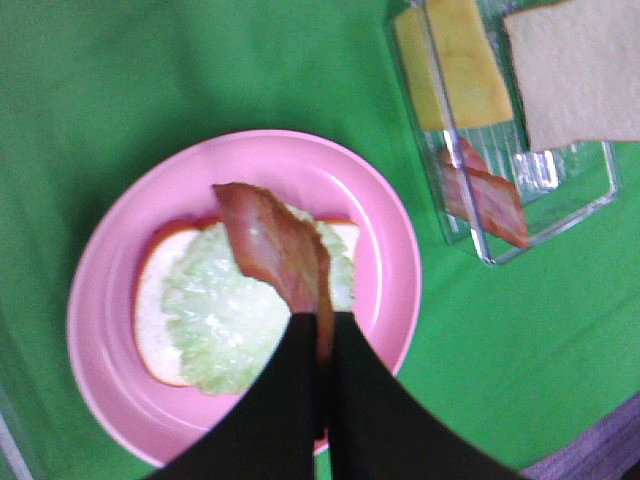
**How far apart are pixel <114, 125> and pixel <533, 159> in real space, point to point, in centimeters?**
~31 cm

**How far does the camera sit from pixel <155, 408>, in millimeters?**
~288 mm

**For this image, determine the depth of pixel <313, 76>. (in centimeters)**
~32 cm

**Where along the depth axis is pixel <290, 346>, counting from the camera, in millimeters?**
~98 mm

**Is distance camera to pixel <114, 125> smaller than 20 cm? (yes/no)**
No

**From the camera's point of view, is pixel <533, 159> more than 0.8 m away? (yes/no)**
No

